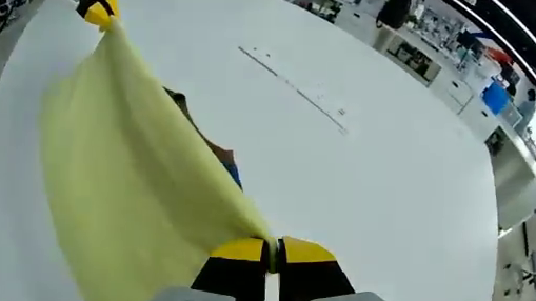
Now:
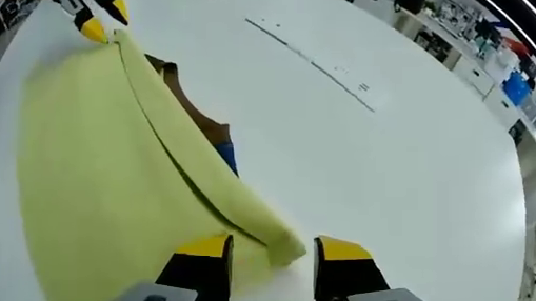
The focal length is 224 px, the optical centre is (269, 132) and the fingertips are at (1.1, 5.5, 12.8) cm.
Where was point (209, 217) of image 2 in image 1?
[222, 228]
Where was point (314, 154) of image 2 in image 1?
[300, 171]
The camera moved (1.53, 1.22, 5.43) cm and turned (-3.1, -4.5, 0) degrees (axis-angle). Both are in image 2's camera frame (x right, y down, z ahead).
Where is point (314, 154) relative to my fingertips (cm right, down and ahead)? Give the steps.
Match in image 1: (300, 171)
Lens distortion: small
Without the rotation = (300, 171) rotated by (3.1, 4.5, 0) degrees = (318, 159)
Disparity in y = 159 - 154 = 5 px, too small to triangulate
Depth: about 20.9 cm
Right of the camera = (x - centre x) * depth / focal length = (314 - 269) * 20.9 / 224 = 4.2 cm
Down from the camera = (y - centre y) * depth / focal length = (154 - 132) * 20.9 / 224 = 2.1 cm
Offset = (right, down, depth) - fingertips = (4.2, 2.1, 20.9) - (1.1, 5.5, 12.8) = (3.1, -3.4, 8.1) cm
If I closed now, would that point be between the fingertips? no
